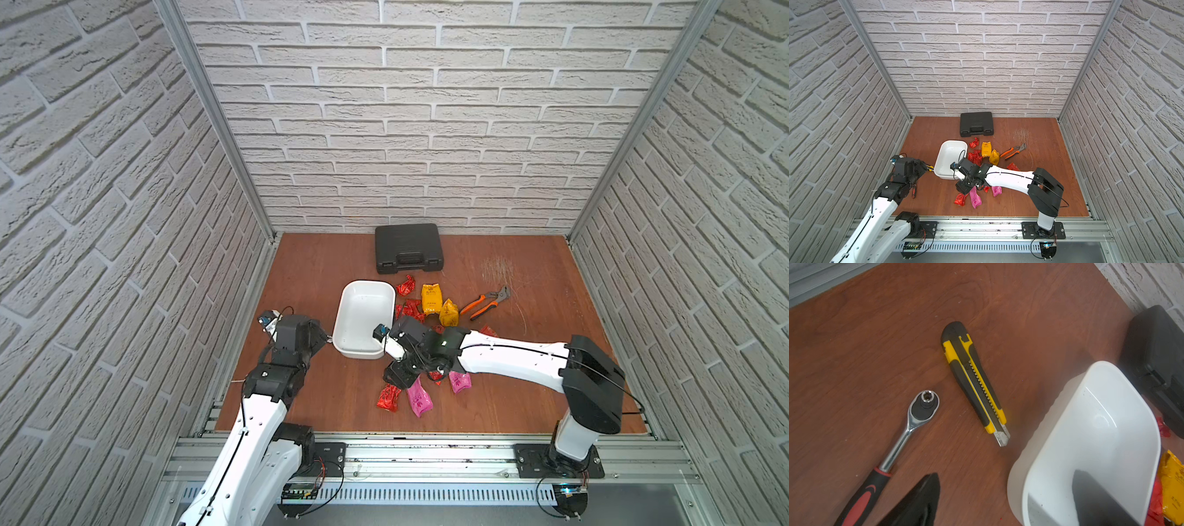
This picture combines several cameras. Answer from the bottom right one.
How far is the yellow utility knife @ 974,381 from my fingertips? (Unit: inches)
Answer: Distance is 6 inches.
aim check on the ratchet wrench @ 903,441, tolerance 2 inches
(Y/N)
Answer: N
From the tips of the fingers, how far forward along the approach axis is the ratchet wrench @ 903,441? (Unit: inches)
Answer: The ratchet wrench @ 903,441: 3 inches.
